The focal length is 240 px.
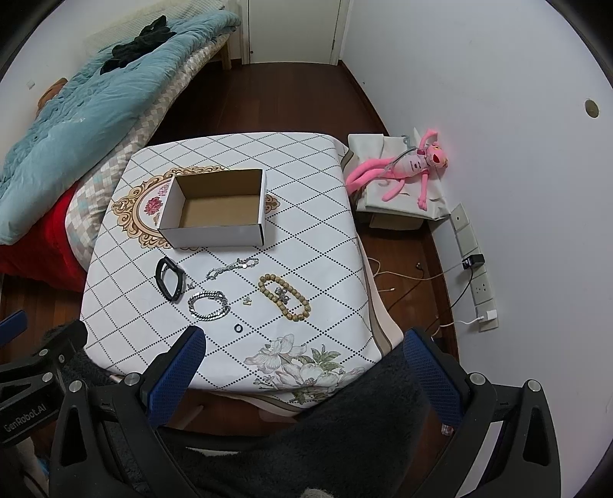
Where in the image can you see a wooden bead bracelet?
(283, 296)

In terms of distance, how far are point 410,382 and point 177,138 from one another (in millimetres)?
1558

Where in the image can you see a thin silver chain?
[232, 267]

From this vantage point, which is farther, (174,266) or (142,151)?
(142,151)

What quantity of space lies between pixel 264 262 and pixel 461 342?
0.77 metres

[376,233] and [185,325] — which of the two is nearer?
[185,325]

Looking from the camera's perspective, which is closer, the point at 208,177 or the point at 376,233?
the point at 208,177

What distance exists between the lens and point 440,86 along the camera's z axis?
2.029ft

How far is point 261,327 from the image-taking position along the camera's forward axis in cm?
35.9

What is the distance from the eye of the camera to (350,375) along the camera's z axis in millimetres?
339

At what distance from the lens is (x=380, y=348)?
36.5 cm

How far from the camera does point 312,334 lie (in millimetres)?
361

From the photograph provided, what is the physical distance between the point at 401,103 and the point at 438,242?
74.8cm

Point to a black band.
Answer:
(169, 277)

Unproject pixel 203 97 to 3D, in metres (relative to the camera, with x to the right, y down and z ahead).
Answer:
(-0.761, -1.233, 1.350)

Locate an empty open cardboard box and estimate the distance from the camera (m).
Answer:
(218, 208), 0.437 m

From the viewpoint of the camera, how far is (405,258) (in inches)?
36.59

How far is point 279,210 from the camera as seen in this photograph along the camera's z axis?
17.65 inches

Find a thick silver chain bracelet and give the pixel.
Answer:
(208, 305)

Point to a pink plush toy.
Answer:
(405, 164)

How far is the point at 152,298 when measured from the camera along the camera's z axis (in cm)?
35.7

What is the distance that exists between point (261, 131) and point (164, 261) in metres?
1.11

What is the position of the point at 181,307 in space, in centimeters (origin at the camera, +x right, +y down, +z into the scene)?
(-20.9, 7.9, 35.8)
